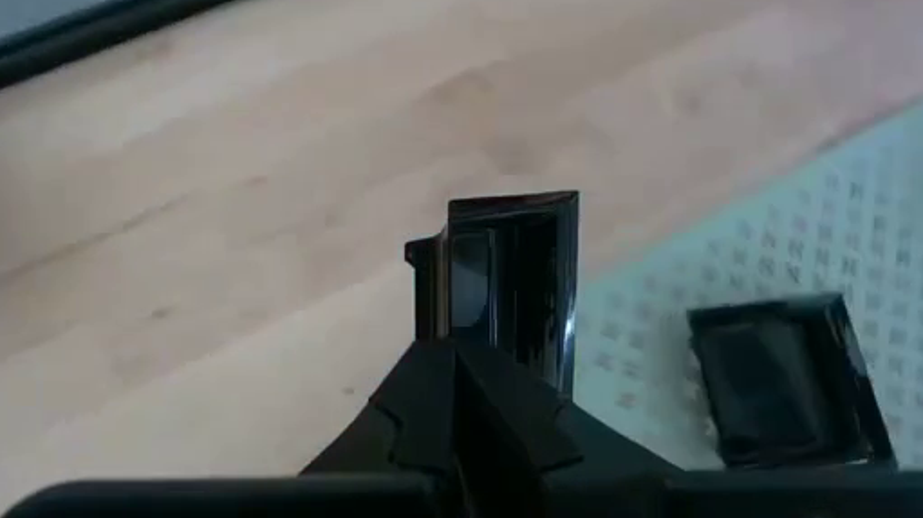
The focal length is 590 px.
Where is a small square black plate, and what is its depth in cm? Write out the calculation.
Location: (773, 347)
Edges: (709, 396), (868, 377)
Span in the image = √((868 − 709)² + (396 − 377)²) = 160 px
True span ≈ 5.9 cm
Distance = focal length × true span ÷ span in the image = 590 × 5.9 ÷ 160 = 21.8 cm
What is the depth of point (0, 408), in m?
0.314
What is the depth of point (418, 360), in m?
0.090
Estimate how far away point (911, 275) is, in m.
0.234
